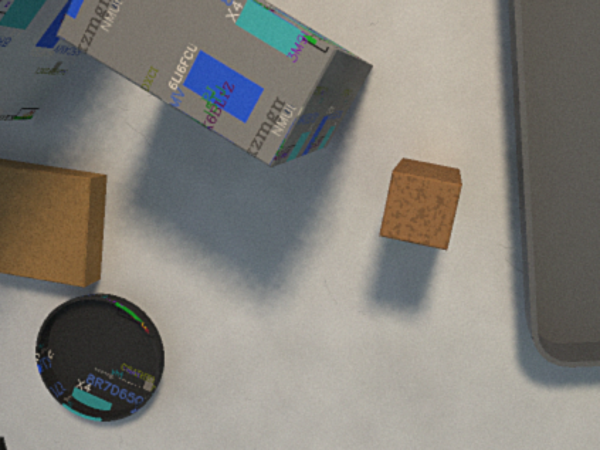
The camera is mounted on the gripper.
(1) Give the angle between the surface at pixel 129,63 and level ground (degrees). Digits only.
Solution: 0
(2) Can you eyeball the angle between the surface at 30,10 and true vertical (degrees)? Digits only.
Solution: 0
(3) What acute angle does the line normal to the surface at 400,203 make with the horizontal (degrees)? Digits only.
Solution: 90
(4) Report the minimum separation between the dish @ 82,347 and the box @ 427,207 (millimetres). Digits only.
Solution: 132
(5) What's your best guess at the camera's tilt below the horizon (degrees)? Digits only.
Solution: 76
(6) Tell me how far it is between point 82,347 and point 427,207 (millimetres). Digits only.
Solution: 206
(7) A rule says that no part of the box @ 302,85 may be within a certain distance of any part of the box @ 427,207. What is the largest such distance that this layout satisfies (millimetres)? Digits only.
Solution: 33
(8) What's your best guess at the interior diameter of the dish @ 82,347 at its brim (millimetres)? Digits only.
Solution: 63
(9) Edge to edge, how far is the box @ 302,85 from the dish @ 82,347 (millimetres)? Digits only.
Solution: 118
